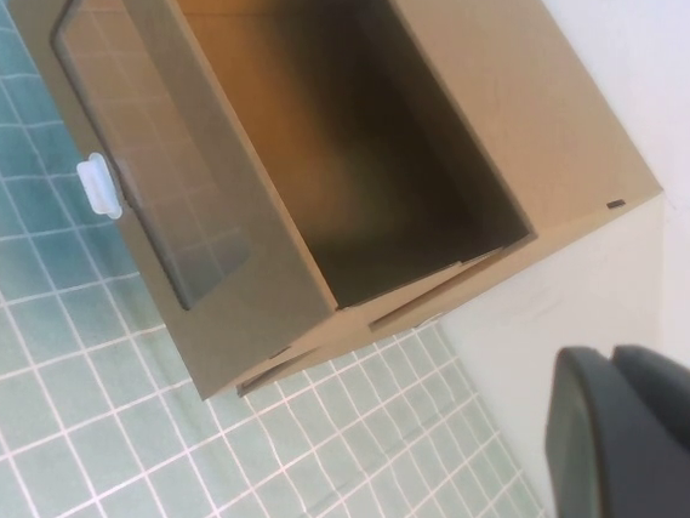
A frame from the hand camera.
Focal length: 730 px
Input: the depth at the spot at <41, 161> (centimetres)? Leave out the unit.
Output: 57.1
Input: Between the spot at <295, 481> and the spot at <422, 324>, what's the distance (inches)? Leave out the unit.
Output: 11.5
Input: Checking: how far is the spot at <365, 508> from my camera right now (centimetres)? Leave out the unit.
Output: 63.5
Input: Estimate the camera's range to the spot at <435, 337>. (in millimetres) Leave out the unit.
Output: 851
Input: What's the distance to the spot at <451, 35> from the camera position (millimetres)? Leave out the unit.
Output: 498
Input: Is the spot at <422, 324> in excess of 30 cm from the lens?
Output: yep
